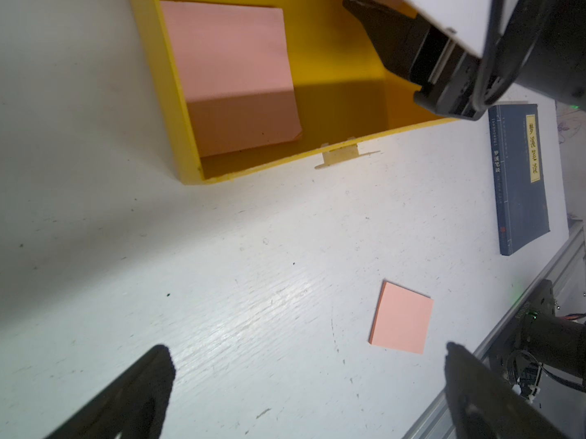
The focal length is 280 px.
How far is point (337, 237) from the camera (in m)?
0.220
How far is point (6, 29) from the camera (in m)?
0.119
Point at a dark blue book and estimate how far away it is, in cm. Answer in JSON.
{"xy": [520, 178], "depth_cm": 38.6}
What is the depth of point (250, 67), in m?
0.177
